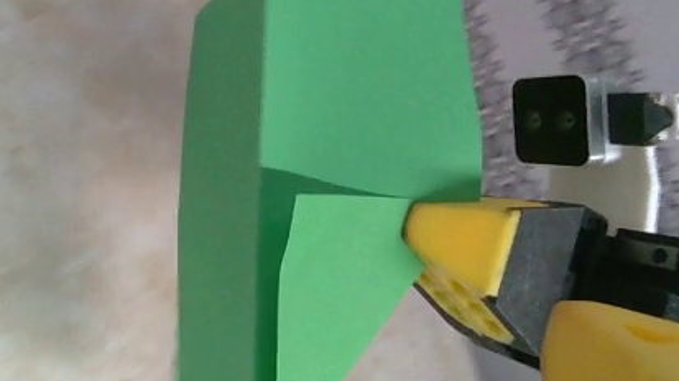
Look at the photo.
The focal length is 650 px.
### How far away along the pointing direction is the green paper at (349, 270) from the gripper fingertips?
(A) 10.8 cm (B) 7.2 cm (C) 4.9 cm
A

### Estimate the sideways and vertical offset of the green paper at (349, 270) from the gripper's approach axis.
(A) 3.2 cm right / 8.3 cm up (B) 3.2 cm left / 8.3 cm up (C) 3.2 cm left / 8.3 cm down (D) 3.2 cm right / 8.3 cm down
D

